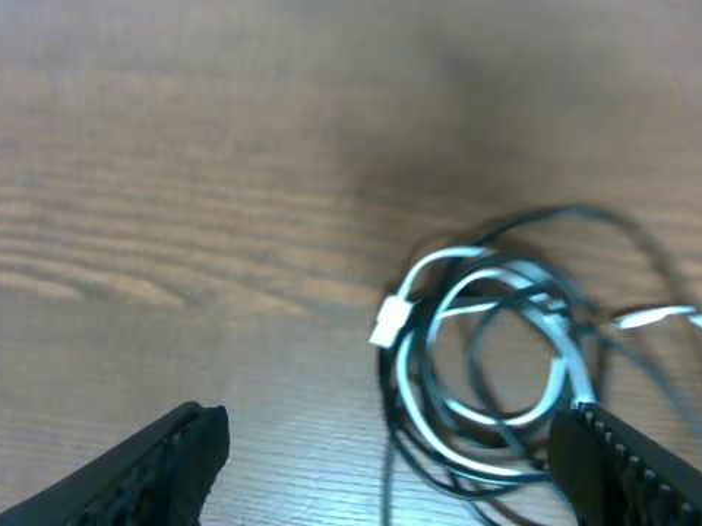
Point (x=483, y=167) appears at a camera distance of 27 centimeters.
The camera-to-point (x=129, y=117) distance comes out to 31 centimeters.
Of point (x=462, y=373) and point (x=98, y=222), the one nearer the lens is point (x=462, y=373).
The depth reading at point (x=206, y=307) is 28 centimeters.
